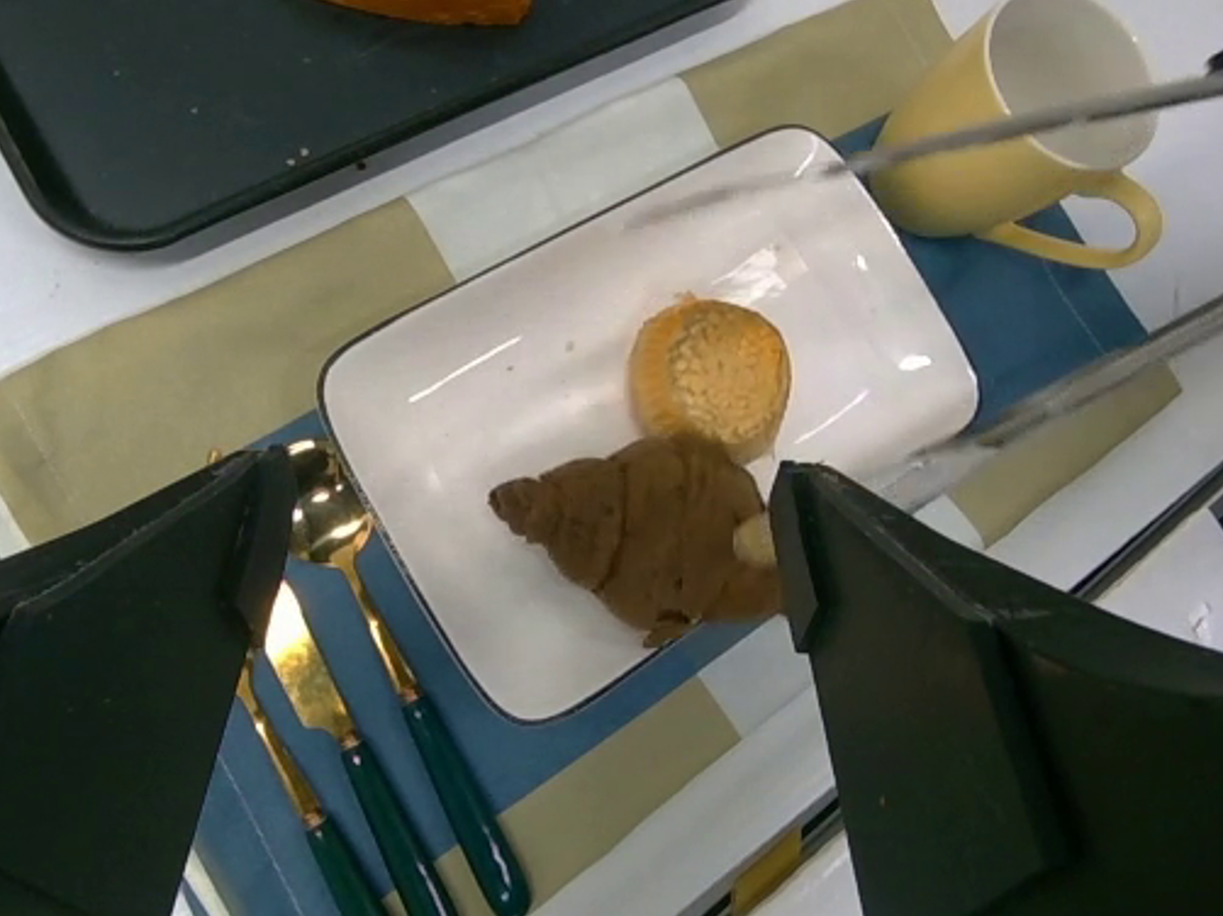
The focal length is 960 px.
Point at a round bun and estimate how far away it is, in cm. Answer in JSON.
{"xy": [712, 373], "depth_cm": 35.7}
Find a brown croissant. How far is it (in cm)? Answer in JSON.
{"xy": [639, 524], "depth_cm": 32.1}
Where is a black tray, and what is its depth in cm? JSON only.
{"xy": [79, 74], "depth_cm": 37.1}
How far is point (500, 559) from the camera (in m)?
0.352
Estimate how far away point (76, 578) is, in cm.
9.4
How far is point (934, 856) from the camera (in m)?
0.092
